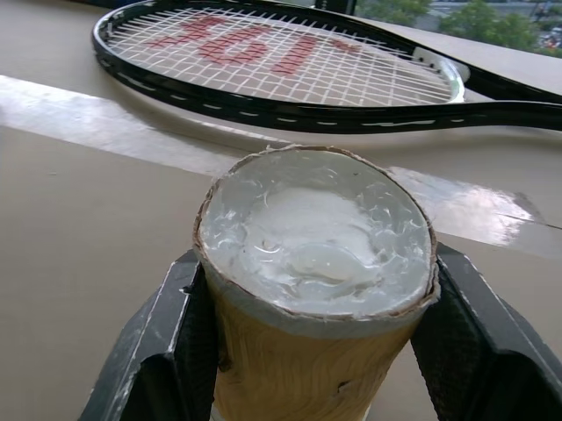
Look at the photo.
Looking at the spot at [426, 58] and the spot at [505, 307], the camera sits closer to the spot at [505, 307].
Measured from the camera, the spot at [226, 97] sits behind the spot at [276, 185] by 14 cm.
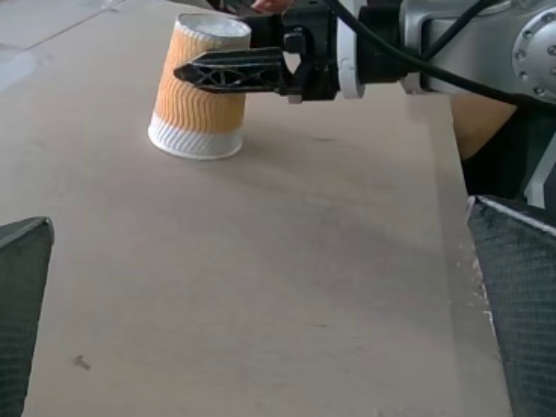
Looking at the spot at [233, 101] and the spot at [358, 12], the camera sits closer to the spot at [358, 12].
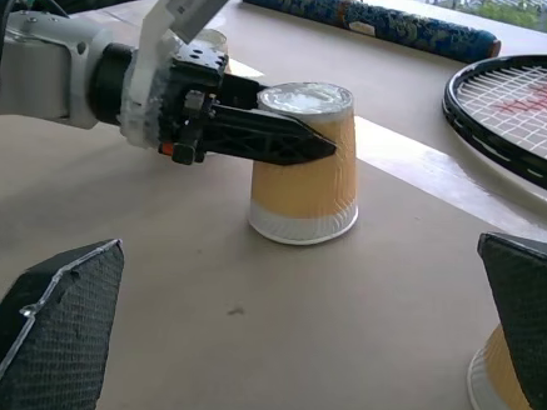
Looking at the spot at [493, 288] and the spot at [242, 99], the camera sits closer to the spot at [493, 288].
